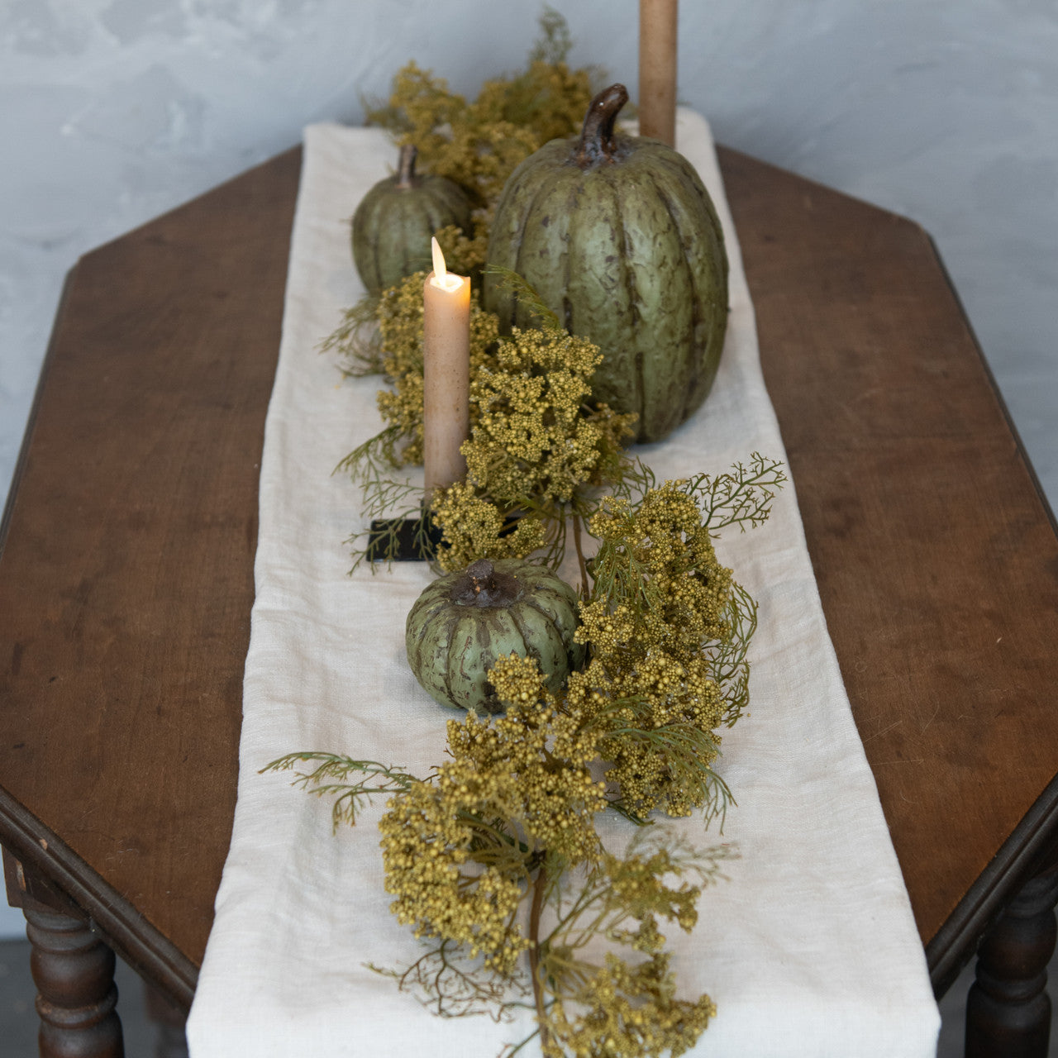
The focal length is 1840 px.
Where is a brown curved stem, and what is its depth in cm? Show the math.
Position in the image: (536, 953)
Edge pixels: (537, 871), (544, 1049)
Size in the image = √((544 − 537)² + (1049 − 871)²) = 178 px
Real size ≈ 8.1 cm
Depth = focal length × real size ÷ size in the image = 1840 × 8.1 ÷ 178 = 83.7 cm
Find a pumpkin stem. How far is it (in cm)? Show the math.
Position in the image: (600, 127)
Edge pixels: (585, 169), (616, 85)
Size in the image = √((616 − 585)² + (169 − 85)²) = 90 px
Real size ≈ 5.2 cm
Depth = focal length × real size ÷ size in the image = 1840 × 5.2 ÷ 90 = 106.3 cm
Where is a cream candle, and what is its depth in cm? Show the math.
Position in the image: (445, 374)
Edge pixels: (429, 502), (435, 239)
Size in the image = √((435 − 429)² + (502 − 239)²) = 263 px
Real size ≈ 14.8 cm
Depth = focal length × real size ÷ size in the image = 1840 × 14.8 ÷ 263 = 103.5 cm
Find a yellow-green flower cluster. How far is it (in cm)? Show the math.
Position in the image: (656, 650)
Edge pixels: (653, 491), (665, 812)
Size in the image = √((665 − 653)² + (812 − 491)²) = 321 px
Real size ≈ 15.9 cm
Depth = focal length × real size ÷ size in the image = 1840 × 15.9 ÷ 321 = 91.1 cm
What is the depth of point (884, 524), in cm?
110.1
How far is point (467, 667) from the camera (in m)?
0.933
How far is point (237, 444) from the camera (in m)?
1.182
